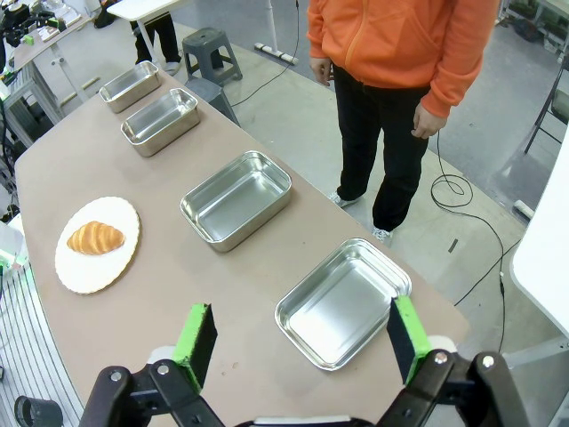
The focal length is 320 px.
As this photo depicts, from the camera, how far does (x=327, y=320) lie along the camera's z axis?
468 millimetres

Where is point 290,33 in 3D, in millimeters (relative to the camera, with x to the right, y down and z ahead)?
(48, -1674, 2553)

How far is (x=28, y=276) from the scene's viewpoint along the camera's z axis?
0.748 metres

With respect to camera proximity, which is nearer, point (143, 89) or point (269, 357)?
point (269, 357)

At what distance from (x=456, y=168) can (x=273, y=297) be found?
155.8 cm

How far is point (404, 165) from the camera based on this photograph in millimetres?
1029

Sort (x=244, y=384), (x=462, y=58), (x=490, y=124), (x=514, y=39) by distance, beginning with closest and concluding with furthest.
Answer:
(x=244, y=384) < (x=462, y=58) < (x=490, y=124) < (x=514, y=39)

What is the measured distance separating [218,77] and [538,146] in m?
2.341

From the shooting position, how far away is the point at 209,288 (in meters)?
0.517

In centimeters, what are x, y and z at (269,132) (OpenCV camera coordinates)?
(-9.5, -55.0, 196.3)

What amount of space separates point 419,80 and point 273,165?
1.406 ft

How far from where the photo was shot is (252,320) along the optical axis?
48.2cm

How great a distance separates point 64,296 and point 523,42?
4007mm

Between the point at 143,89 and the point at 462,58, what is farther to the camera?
the point at 143,89

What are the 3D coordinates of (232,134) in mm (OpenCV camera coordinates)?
(-118, -191, 700)

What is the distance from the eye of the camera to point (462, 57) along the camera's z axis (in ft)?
1.843

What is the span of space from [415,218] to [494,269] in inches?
18.98

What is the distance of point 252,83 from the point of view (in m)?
2.262

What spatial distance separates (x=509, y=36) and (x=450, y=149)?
2170 millimetres

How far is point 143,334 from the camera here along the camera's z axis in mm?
484

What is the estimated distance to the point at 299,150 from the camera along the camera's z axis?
185.5cm

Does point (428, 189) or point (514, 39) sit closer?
point (428, 189)

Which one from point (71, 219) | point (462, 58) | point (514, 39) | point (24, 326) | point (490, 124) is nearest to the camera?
point (462, 58)
